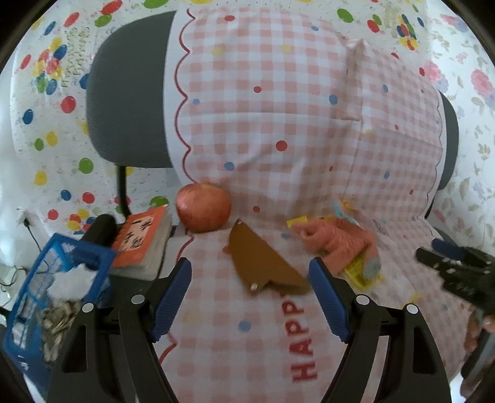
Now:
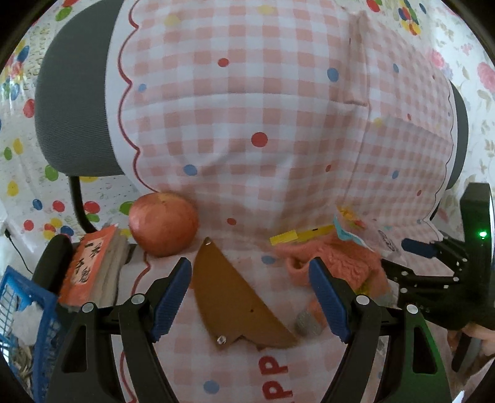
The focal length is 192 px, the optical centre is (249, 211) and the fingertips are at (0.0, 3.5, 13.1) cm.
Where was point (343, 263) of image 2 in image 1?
[343, 236]
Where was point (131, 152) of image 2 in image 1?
[183, 150]
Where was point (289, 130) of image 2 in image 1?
[302, 139]
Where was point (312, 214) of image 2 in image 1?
[318, 206]
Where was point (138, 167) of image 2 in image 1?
[186, 162]
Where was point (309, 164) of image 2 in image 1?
[316, 164]
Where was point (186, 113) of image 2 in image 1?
[230, 124]
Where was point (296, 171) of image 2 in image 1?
[306, 169]
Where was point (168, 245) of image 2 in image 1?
[211, 221]
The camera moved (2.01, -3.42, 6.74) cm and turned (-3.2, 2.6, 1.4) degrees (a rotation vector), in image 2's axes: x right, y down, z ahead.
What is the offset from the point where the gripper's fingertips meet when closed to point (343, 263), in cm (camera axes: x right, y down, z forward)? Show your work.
Same point in image 1: (343, 236)
Lens distortion: too large to triangulate
Depth by eye ≈ 15.9 cm
Right of the camera ≈ 8.7 cm
Down from the camera ≈ 4.8 cm
From the fingertips = (right, down, depth) - fingertips = (8.7, 4.8, 15.9) - (0.0, 3.5, 13.1) = (8.7, 1.3, 2.8) cm
Is that point where the fingertips would close? no
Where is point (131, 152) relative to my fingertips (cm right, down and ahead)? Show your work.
Same point in image 1: (183, 150)
Lens distortion: too large to triangulate
Depth by eye ≈ 16.7 cm
Right of the camera ≈ -12.4 cm
Down from the camera ≈ -6.2 cm
From the fingertips = (right, down, depth) - fingertips = (-12.4, -6.2, 16.7) - (0.0, 3.5, 13.1) = (-12.4, -9.7, 3.6) cm
Is that point where the fingertips would close? no
